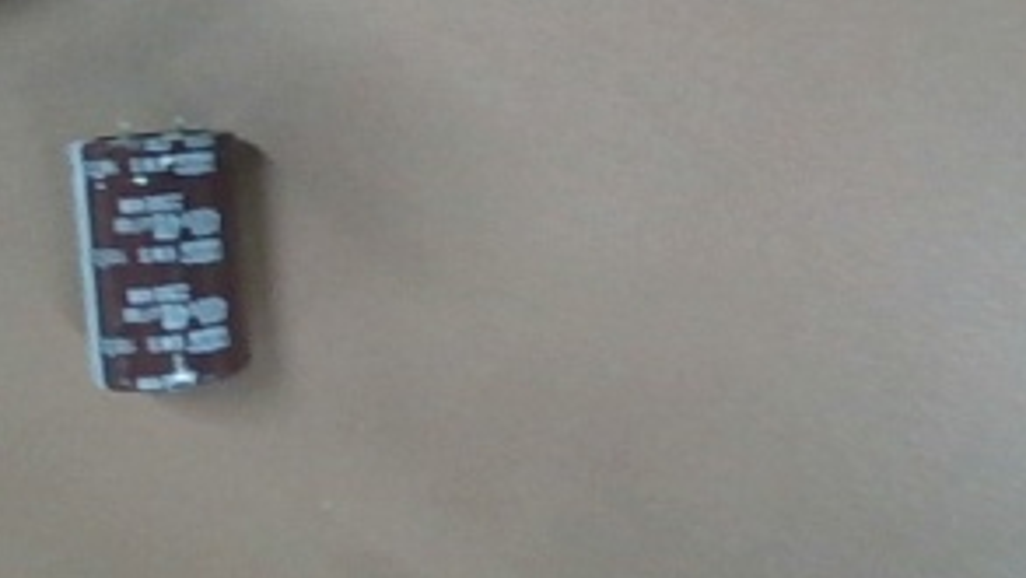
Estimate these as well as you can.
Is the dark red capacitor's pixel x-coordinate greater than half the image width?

no

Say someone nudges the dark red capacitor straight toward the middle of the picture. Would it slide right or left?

right

